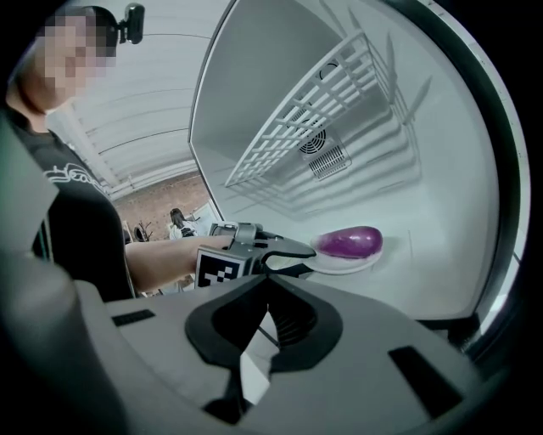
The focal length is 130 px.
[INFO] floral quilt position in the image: not found
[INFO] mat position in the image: not in frame
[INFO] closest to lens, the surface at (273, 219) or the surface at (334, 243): the surface at (334, 243)
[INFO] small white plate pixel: (344, 265)
